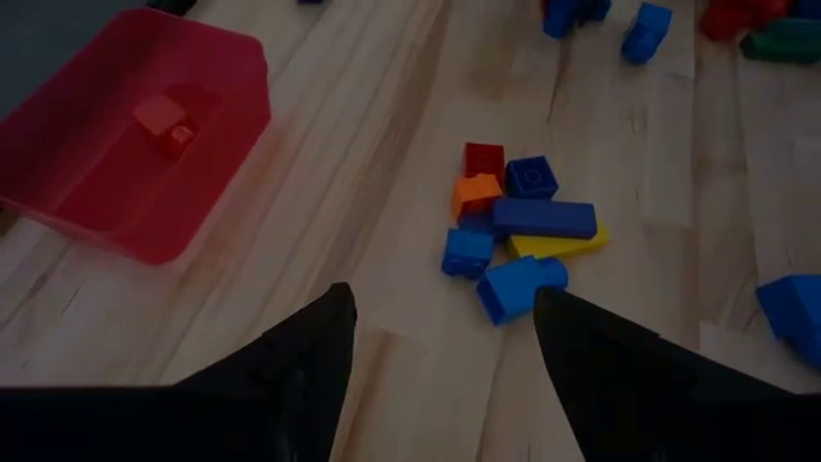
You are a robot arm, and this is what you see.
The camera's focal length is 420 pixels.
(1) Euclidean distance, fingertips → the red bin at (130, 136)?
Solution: Something like 14.3 inches.
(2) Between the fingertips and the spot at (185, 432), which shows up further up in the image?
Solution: In the image, the fingertips appear further up.
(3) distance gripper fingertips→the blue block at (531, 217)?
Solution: About 8.5 inches from the blue block at (531, 217).
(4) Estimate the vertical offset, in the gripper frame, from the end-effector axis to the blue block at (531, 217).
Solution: You'd move 1.5 inches down.
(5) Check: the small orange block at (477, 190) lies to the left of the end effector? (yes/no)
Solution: no
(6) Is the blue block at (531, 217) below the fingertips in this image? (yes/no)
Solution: No.
